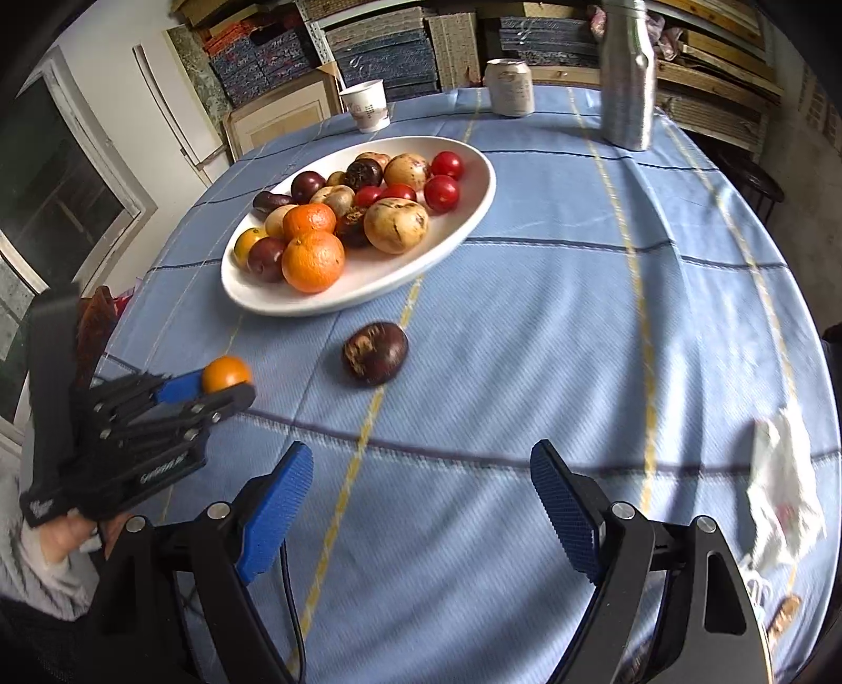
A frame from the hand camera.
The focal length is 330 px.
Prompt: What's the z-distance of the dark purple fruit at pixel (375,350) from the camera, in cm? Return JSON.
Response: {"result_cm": 18.1}

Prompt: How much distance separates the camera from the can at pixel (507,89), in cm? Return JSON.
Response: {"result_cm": 32.0}

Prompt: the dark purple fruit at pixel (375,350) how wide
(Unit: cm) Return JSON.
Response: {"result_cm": 3.9}

